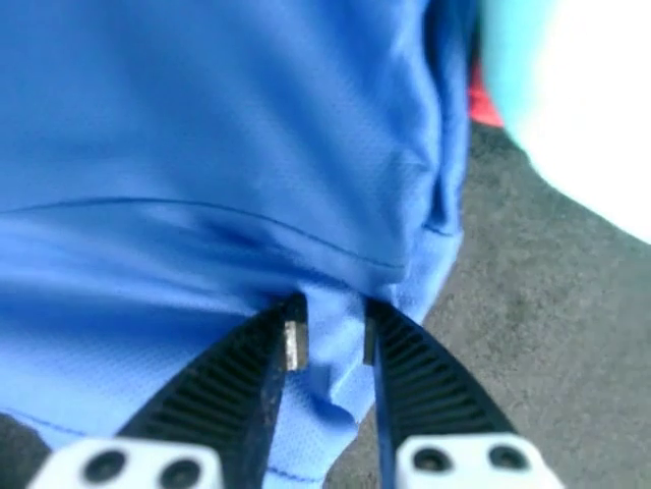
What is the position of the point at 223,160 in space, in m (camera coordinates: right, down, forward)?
(-0.025, -0.020, 0.116)

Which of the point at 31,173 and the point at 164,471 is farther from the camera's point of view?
the point at 31,173

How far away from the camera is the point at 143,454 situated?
7.3cm

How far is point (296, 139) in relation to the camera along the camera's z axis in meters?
0.11

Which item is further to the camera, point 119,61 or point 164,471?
point 119,61

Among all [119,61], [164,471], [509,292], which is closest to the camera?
[164,471]

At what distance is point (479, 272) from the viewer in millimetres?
130

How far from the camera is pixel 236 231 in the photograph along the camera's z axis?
0.12 metres

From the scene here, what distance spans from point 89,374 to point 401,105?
10.9 cm

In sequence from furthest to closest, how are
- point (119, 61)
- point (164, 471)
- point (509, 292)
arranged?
1. point (509, 292)
2. point (119, 61)
3. point (164, 471)

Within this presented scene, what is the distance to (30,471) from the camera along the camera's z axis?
0.521ft

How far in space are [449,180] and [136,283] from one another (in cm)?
8.7

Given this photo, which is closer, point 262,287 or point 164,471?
point 164,471

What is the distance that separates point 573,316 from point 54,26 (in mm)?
153

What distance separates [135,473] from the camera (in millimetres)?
70

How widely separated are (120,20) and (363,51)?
0.178ft

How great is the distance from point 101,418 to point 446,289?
0.343 feet

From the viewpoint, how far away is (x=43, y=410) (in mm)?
132

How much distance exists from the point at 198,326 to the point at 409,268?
0.06m

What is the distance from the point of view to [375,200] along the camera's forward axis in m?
0.12

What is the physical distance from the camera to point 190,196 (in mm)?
120

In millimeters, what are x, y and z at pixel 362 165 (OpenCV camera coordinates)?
(10, -18, 114)

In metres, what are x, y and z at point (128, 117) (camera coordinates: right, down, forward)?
(-0.046, -0.029, 0.112)
